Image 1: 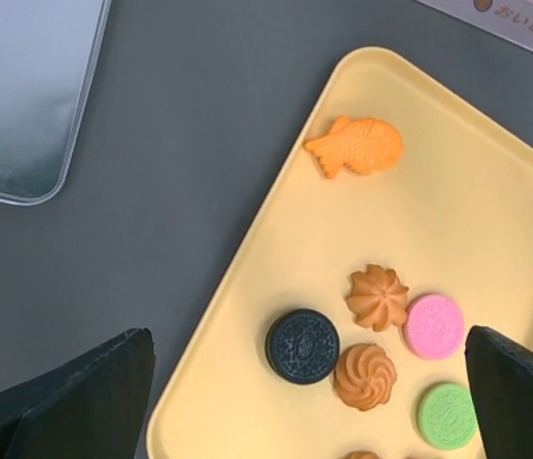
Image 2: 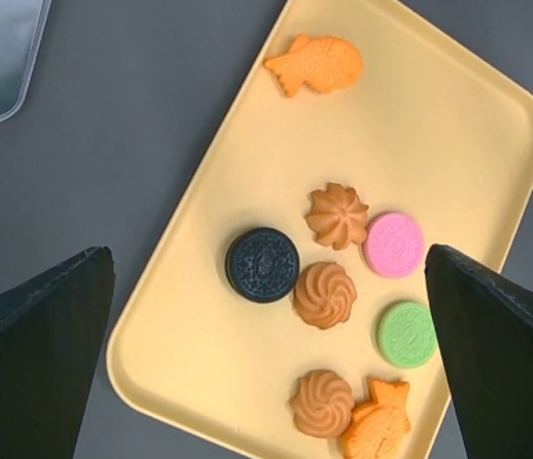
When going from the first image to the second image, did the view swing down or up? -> down
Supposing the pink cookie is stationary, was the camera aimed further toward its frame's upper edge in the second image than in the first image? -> no
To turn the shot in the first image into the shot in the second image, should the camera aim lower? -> yes
